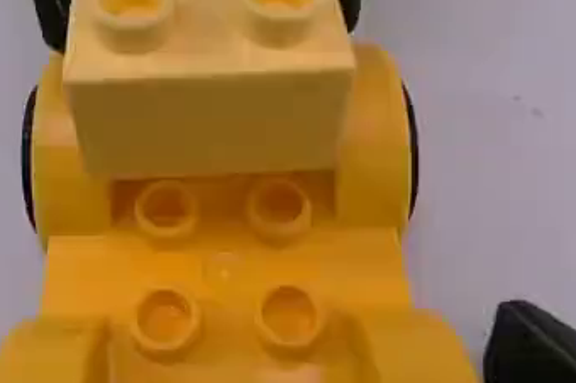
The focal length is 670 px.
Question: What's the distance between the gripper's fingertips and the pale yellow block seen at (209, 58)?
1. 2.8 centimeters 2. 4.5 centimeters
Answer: 2

